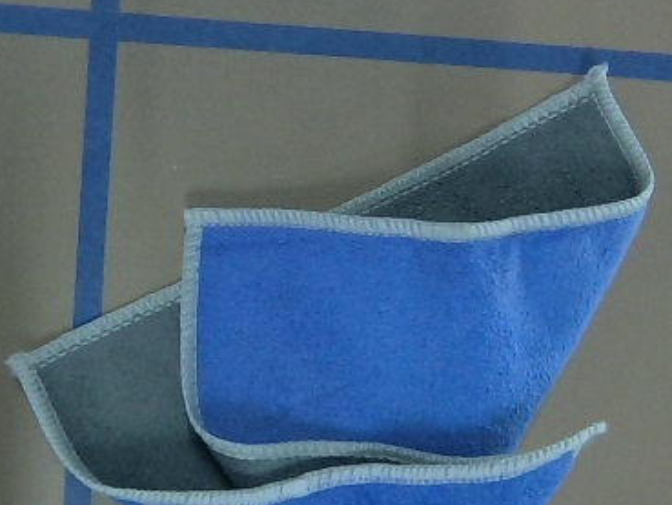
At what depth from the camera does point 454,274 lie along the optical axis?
0.287 metres

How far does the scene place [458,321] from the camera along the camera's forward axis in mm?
295

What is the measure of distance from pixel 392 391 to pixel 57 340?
0.121 metres

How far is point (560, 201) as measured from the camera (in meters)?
0.321

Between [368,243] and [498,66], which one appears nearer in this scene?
[368,243]

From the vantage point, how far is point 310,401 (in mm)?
305

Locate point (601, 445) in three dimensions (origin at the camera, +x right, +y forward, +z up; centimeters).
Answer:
(10.1, 33.4, -7.4)

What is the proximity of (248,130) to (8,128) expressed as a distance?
0.280 feet

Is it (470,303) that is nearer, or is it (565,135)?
(470,303)

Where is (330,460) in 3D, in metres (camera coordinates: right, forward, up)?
(-0.002, 0.300, -0.074)

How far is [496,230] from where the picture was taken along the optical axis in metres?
0.284

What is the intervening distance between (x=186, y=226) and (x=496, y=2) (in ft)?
0.459

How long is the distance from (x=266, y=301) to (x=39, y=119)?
104 mm

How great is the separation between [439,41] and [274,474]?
0.548 feet

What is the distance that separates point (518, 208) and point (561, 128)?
33 millimetres

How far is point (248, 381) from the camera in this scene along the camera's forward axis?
0.989ft

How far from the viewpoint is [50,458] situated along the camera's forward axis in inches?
11.73

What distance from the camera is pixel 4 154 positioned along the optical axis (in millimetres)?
289

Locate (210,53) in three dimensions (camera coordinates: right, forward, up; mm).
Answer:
(-45, 299, 71)

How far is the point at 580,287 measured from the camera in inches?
11.76
